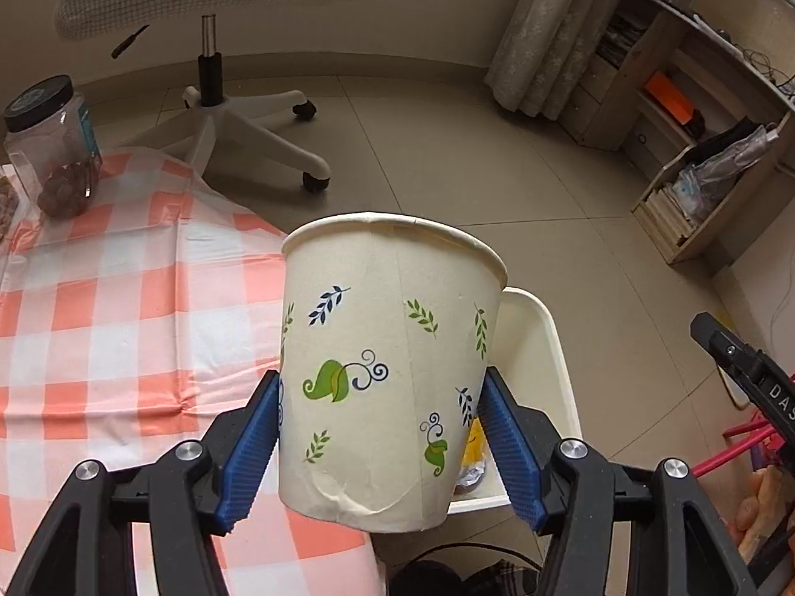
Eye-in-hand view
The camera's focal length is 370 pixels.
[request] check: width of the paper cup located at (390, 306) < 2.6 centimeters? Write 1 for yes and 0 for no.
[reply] 0
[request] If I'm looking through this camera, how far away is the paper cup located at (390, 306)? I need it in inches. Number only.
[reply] 3.7
